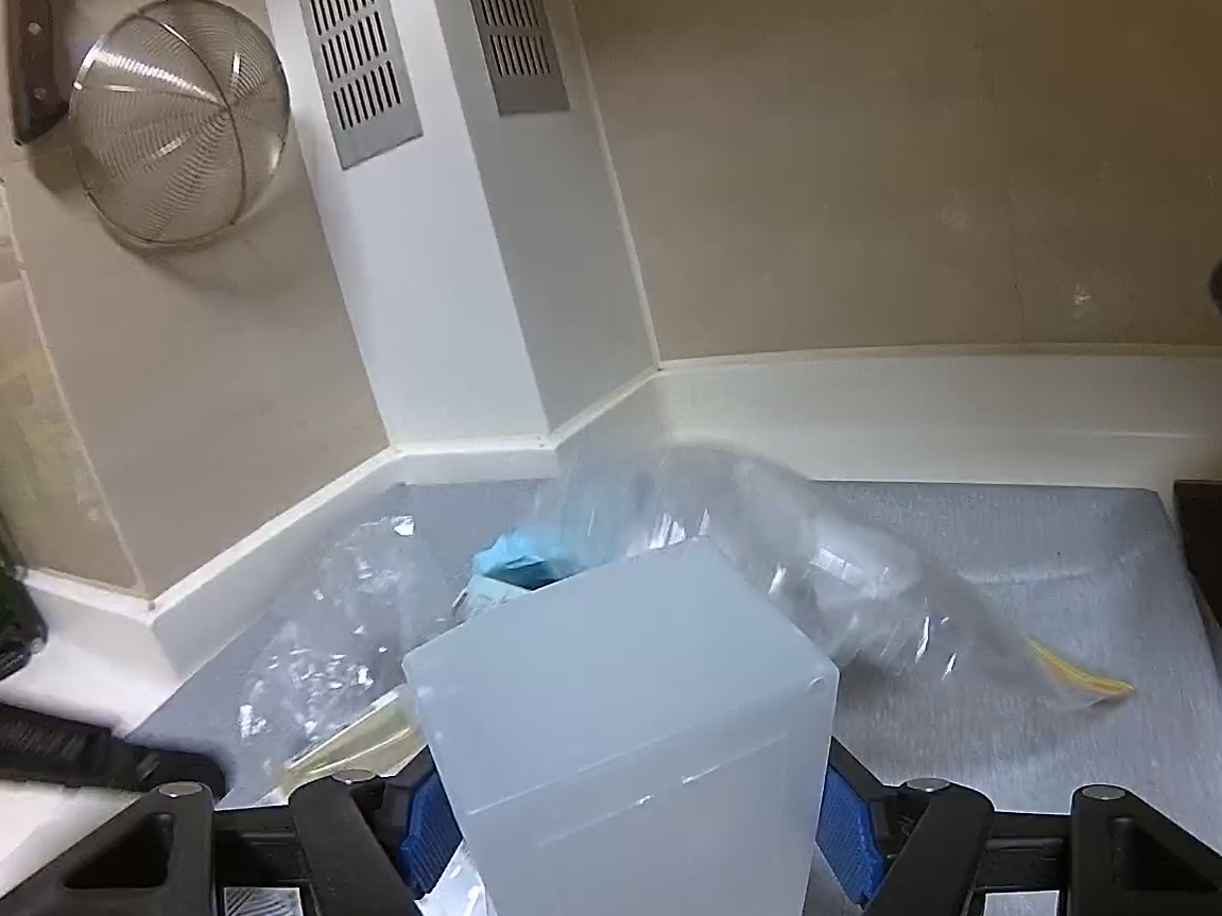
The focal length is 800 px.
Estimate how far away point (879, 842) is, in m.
0.097
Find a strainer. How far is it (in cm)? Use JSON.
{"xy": [174, 134], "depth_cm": 35.4}
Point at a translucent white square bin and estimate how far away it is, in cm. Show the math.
Position in the image: (640, 760)
Endpoints: (465, 844), (834, 710)
Span in pixels = sqrt((834 - 465)^2 + (844 - 710)^2) = 393 px
Physical span ≈ 5.4 cm
Depth = focal length * physical span / span in pixels = 800 * 5.4 / 393 = 11.0 cm
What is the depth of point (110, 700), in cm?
43.2
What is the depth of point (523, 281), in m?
0.468
